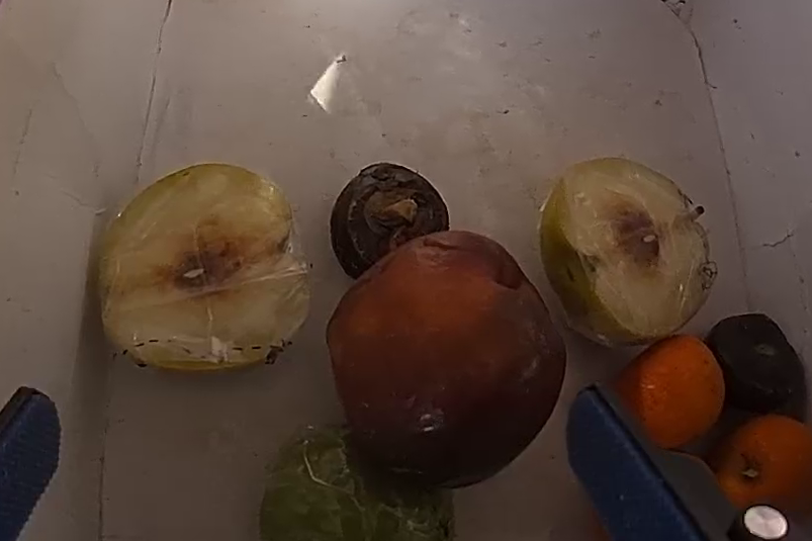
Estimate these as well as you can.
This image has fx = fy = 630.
Would pushing the dark fruit seen at (x=387, y=205) toward the orange seen at (x=668, y=387) send it rightward in this image? Answer: yes
If you slide a sheet of paper down over the printed photo from its top edge, which of the orange seen at (x=668, y=387) or the dark fruit seen at (x=387, y=205) gets hidden first? Answer: the dark fruit
Which direction of camera yaw, left or right, would bring the orange seen at (x=668, y=387) closer to the middle of the image? Answer: right
